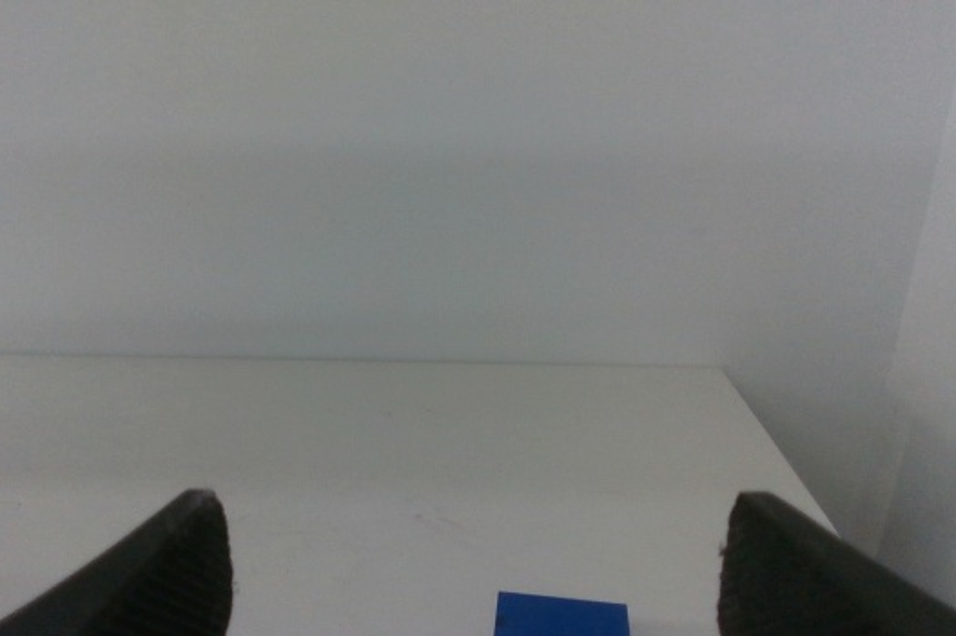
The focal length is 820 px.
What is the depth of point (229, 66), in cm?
59.5
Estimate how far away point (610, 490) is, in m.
0.488
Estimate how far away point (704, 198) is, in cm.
61.2
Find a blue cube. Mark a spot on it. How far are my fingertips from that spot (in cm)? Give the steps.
Where the fingertips would meet: at (475, 551), depth ≈ 11.9 cm
Blue cube: at (563, 622), depth ≈ 32.8 cm
Forward = object depth - fingertip depth = 32.8 - 11.9 = 20.9 cm
Right of the fingertips ≈ 4.8 cm
Down from the fingertips ≈ 8.5 cm
Straight-line distance = sqrt(forward^2 + right^2 + down^2) = sqrt(20.9^2 + 4.8^2 + 8.5^2) = 23.1 cm
